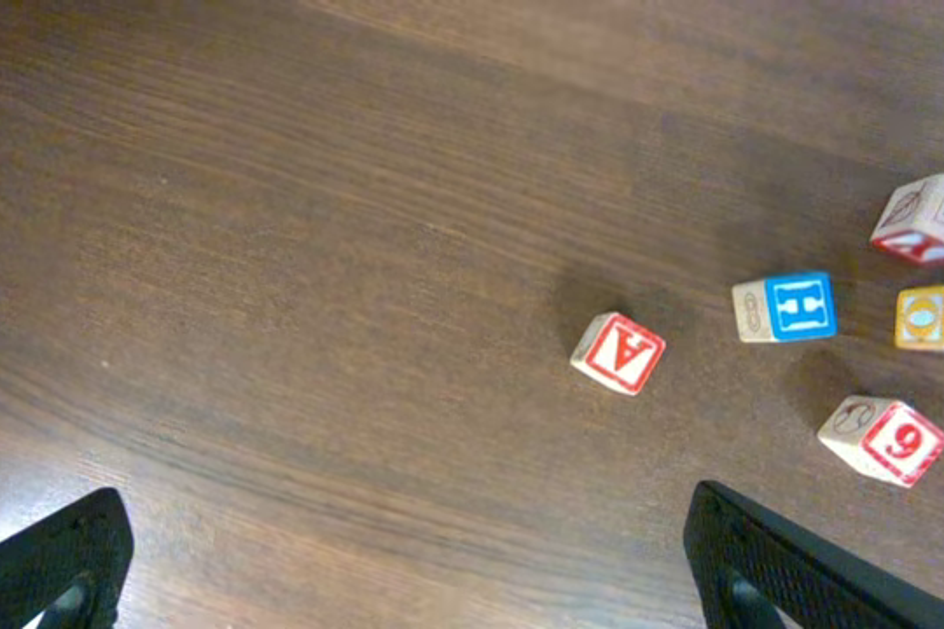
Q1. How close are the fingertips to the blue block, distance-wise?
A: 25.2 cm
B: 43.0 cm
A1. A: 25.2 cm

